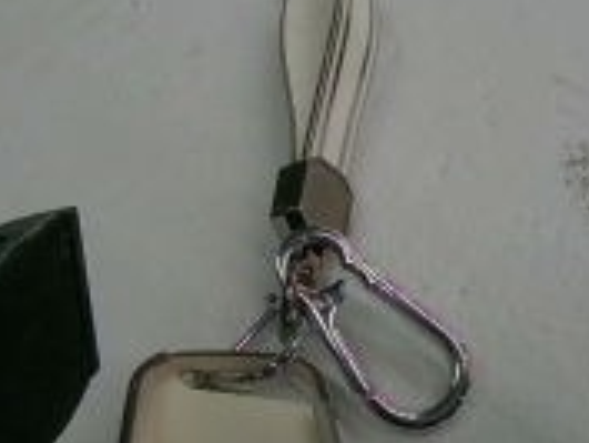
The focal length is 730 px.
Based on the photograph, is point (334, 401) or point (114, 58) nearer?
point (334, 401)

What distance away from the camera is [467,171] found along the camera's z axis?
17.0cm

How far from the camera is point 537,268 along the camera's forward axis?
0.502 feet

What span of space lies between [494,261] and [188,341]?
0.220 feet

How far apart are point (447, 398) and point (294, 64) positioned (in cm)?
8.8

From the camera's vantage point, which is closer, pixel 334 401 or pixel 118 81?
pixel 334 401

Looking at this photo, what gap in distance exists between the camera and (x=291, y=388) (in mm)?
130

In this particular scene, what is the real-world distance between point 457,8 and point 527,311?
0.322 ft

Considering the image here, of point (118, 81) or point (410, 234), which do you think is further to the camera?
point (118, 81)

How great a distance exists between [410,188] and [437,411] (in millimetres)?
55

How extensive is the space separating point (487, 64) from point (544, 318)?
0.076 metres

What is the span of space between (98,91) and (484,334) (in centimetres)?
12.0

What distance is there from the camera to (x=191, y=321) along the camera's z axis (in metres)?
0.154

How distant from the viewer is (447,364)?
0.467 feet

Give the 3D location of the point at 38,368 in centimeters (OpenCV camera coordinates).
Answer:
(-2.8, 1.6, 8.3)

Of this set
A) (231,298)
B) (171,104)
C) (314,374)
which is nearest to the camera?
(314,374)

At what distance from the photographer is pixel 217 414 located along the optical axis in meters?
0.129

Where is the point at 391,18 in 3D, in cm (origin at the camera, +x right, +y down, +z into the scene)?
(2.8, -5.8, 20.5)

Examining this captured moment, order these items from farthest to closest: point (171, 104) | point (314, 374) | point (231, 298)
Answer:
point (171, 104)
point (231, 298)
point (314, 374)

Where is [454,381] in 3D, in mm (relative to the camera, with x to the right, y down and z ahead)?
(31, 31, 138)

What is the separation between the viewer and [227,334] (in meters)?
0.151

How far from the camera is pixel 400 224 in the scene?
0.537 ft

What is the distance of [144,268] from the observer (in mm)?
163
